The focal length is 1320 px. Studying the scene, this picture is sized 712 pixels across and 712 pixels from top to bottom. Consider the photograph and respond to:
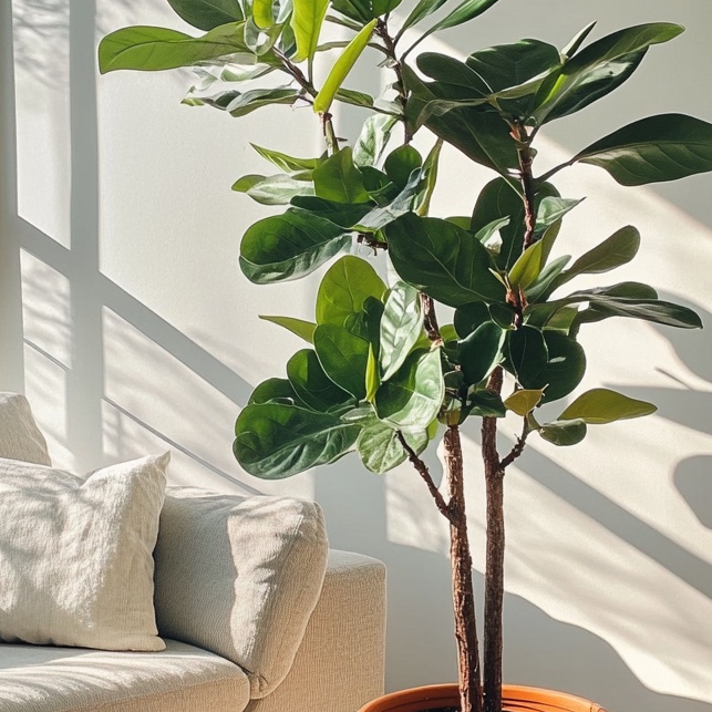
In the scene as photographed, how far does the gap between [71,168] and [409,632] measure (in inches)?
67.5

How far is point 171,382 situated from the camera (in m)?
3.68

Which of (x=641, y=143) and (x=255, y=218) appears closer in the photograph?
(x=641, y=143)

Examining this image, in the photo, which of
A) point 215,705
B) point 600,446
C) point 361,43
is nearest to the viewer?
point 361,43

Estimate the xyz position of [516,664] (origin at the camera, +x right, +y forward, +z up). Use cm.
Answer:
(37, 304, -72)

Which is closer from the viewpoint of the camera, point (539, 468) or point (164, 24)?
point (539, 468)

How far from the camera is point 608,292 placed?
6.93 feet

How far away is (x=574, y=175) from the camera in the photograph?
9.66 feet

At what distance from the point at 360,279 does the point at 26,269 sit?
221cm

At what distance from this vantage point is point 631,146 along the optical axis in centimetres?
204

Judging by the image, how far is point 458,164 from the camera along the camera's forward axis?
312 cm

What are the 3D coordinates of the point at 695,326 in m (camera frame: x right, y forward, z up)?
(0.51, 1.99, 0.05)

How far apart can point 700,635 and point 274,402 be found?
4.16 ft

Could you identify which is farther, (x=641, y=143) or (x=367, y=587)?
(x=367, y=587)

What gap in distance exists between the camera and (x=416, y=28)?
321cm

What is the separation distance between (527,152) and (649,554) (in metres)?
1.16

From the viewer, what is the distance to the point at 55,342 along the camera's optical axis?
13.1ft

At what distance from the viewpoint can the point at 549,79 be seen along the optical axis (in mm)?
1979

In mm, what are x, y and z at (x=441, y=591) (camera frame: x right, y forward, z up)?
(204, 3149, -565)

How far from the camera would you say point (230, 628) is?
2477mm

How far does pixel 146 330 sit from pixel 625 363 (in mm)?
1463

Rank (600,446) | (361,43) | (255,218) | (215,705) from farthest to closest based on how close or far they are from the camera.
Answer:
(255,218) > (600,446) > (215,705) > (361,43)

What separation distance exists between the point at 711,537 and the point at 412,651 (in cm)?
84
